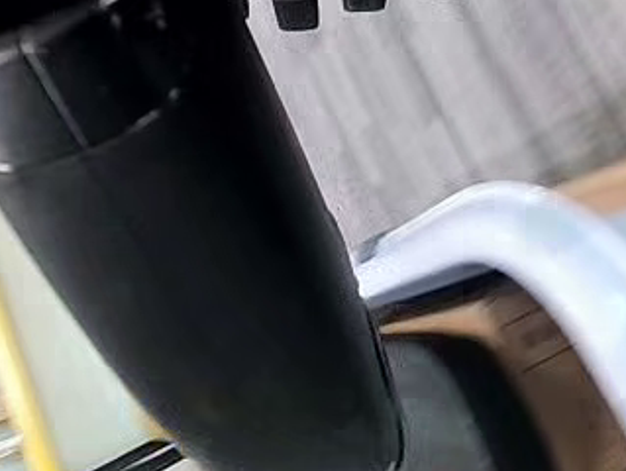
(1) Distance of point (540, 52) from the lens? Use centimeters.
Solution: 64.3 centimeters
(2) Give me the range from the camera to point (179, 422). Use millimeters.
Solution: 86 millimeters
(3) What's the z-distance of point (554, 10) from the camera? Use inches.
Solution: 24.1 inches
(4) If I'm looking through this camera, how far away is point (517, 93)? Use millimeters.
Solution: 686 millimeters
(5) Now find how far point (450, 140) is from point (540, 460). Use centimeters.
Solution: 54.2 centimeters
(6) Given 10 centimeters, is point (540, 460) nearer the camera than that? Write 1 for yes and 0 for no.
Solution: 0
